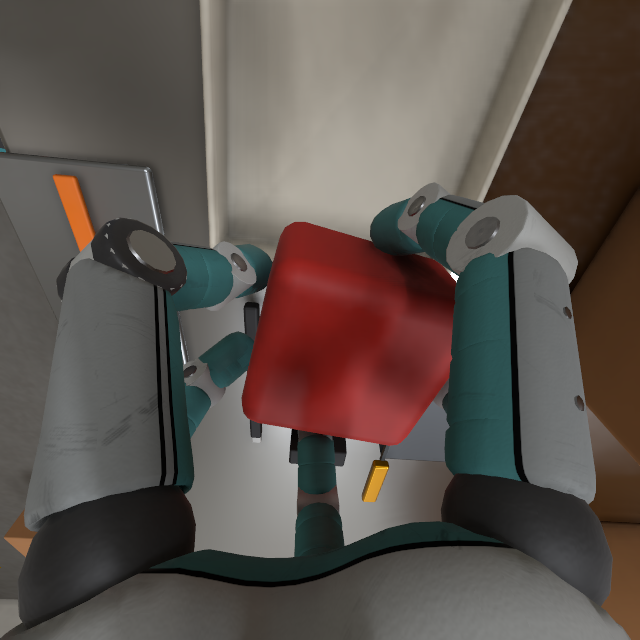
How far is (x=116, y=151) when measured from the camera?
0.224m

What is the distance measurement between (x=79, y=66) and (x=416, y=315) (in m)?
0.264

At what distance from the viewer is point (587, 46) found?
190 millimetres

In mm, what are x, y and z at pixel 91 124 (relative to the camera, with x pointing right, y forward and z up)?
(-158, 215, 135)

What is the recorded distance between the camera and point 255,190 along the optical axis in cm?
23.5

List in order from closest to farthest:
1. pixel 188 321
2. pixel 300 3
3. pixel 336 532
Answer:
1. pixel 336 532
2. pixel 300 3
3. pixel 188 321

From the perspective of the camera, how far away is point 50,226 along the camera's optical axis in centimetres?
24.7

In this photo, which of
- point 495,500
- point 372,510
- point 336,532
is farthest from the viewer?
point 372,510

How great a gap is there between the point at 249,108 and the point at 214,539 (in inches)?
27.97

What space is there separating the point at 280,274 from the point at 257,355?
30mm

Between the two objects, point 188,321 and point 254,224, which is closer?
point 254,224

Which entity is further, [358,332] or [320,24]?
[320,24]

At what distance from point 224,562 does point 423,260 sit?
110 mm

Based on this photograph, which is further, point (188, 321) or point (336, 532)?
point (188, 321)

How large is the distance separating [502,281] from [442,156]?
208 millimetres

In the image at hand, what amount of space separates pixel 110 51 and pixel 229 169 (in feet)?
0.303

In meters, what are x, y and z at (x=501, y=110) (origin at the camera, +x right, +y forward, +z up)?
(0.111, 0.189, 0.128)

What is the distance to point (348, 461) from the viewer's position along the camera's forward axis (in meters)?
0.447

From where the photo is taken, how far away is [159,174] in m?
0.232

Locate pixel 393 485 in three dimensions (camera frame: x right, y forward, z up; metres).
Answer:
(0.115, 0.484, -0.258)

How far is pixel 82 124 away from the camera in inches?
8.45

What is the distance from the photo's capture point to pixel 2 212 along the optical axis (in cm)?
108.8

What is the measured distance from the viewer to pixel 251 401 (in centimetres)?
11.1
